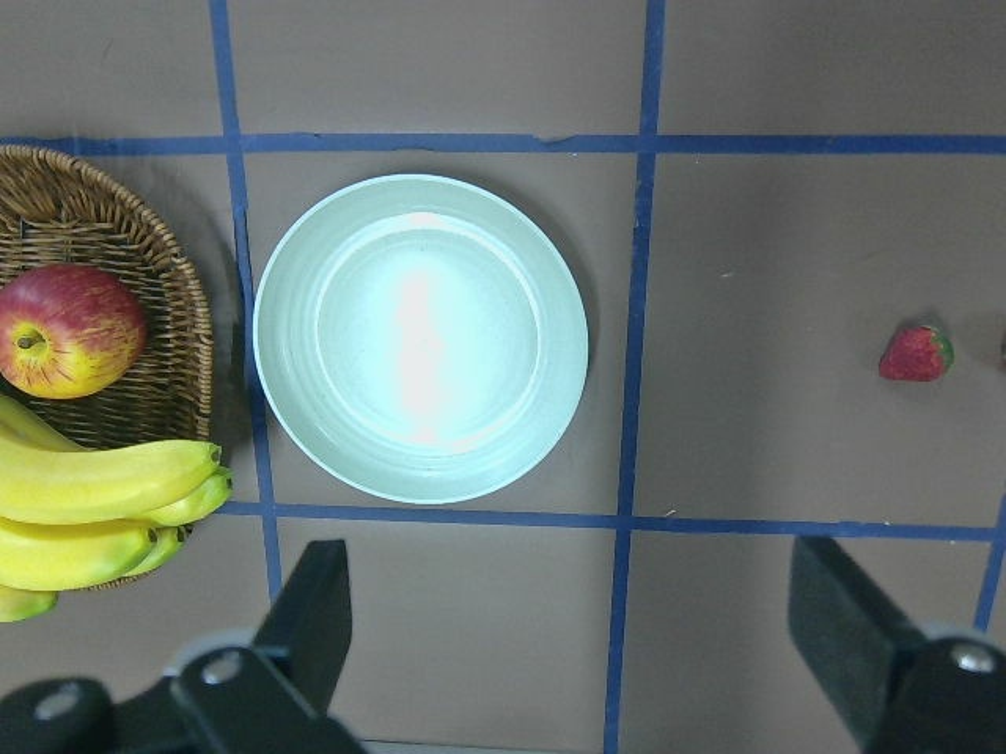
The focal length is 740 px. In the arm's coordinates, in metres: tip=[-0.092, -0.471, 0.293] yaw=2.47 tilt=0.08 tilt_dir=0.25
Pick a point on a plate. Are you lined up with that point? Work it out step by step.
Plate: at (420, 322)
Where the gripper would land: (570, 312)
Offset right in the image ≈ -0.090 m
Offset up in the image ≈ -0.009 m
Image right, in the arm's axes = (cos(yaw), sin(yaw)) = (cos(2.47), sin(2.47)) = (-0.783, 0.622)
Image up, in the arm's axes = (-sin(yaw), cos(yaw)) = (-0.622, -0.783)
Move = offset right × image right + offset up × image up = -0.090 × (-0.783, 0.622) + (-0.009) × (-0.622, -0.783) = (0.076, -0.049) m
New position = tip + move = (-0.092, -0.471) + (0.076, -0.049) = (-0.016, -0.520) m
Length of the move = √(0.076² + (-0.049)²) = 0.090 m
Lined up (within 0.02 m)? 0.090 ≥ 0.02, so no
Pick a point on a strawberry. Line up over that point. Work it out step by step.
Strawberry: at (920, 352)
Where the gripper would land: (570, 312)
Offset right in the image ≈ 0.197 m
Offset up in the image ≈ -0.022 m
Image right, in the arm's axes = (cos(yaw), sin(yaw)) = (cos(2.47), sin(2.47)) = (-0.783, 0.622)
Image up, in the arm's axes = (-sin(yaw), cos(yaw)) = (-0.622, -0.783)
Move = offset right × image right + offset up × image up = 0.197 × (-0.783, 0.622) + (-0.022) × (-0.622, -0.783) = (-0.141, 0.140) m
New position = tip + move = (-0.092, -0.471) + (-0.141, 0.140) = (-0.233, -0.331) m
Length of the move = √((-0.141)² + 0.140²) = 0.199 m
Lined up before the move (within 0.02 m)? 0.199 ≥ 0.02, so no
